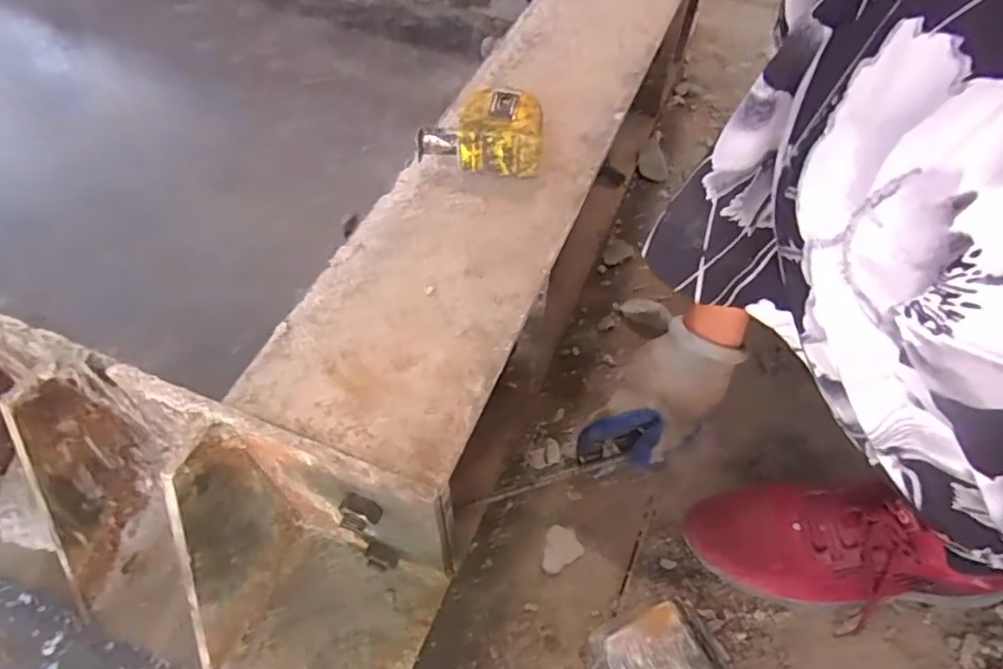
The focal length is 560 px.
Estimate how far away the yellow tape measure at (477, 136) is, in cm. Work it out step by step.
Endpoints: (417, 133), (543, 133)
True size ≈ 9.8 cm
Size in pixels = 543 − 417 = 126 px
Distance from the camera = focal length × true size ÷ size in pixels = 560 × 9.8 ÷ 126 = 43.6 cm
